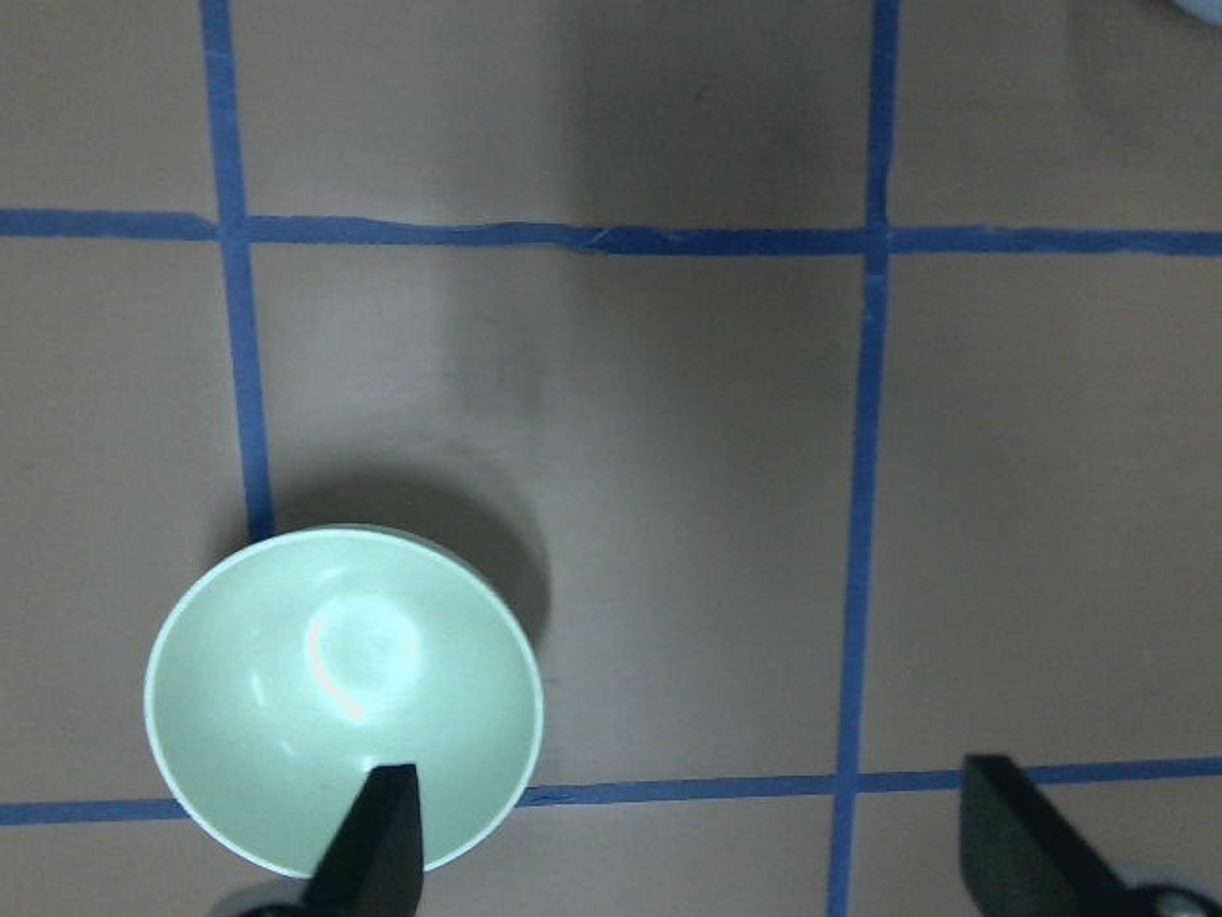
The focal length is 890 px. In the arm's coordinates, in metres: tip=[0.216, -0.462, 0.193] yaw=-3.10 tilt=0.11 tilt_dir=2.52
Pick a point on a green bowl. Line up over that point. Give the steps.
Green bowl: pixel (329, 654)
Spot straight below the gripper: (604, 513)
Offset right in the picture ≈ -0.112 m
Offset up in the picture ≈ -0.051 m
Picture right, in the arm's axes = (cos(yaw), sin(yaw)) = (cos(-3.10), sin(-3.10)) = (-0.999, -0.042)
Picture up, in the arm's axes = (-sin(yaw), cos(yaw)) = (0.042, -0.999)
Move = offset right · picture right + offset up · picture up = -0.112 · (-0.999, -0.042) + (-0.051) · (0.042, -0.999) = (0.110, 0.056) m
New position = tip + move = (0.216, -0.462) + (0.110, 0.056) = (0.326, -0.406) m
Distance to move = √(0.110² + 0.056²) = 0.123 m
Lined up before moving (within 0.02 m)? 0.123 ≥ 0.02, so no
